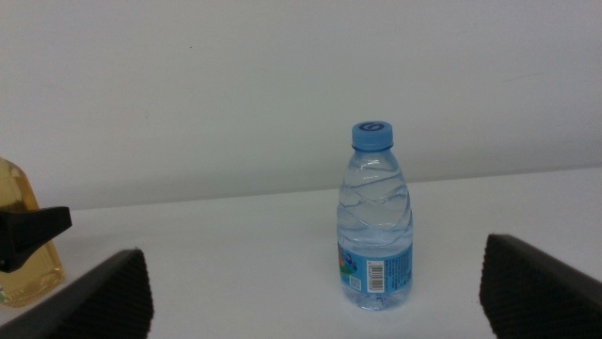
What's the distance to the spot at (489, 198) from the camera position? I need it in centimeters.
53.5 centimeters
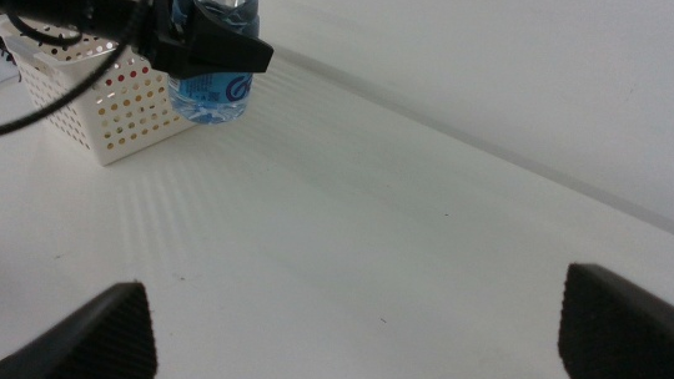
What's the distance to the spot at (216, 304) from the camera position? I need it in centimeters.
52.3 centimeters
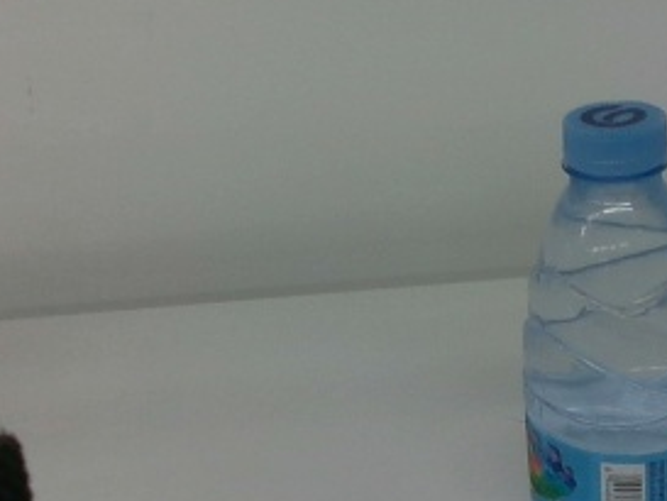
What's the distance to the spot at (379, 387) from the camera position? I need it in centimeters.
51.1 centimeters
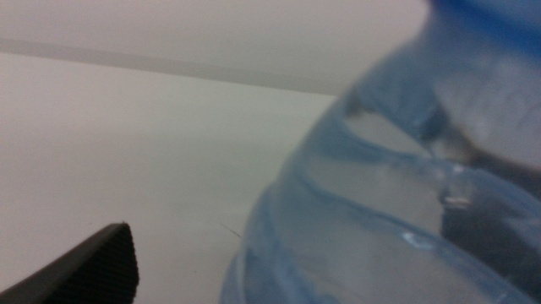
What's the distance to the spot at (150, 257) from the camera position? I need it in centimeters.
17.1 centimeters
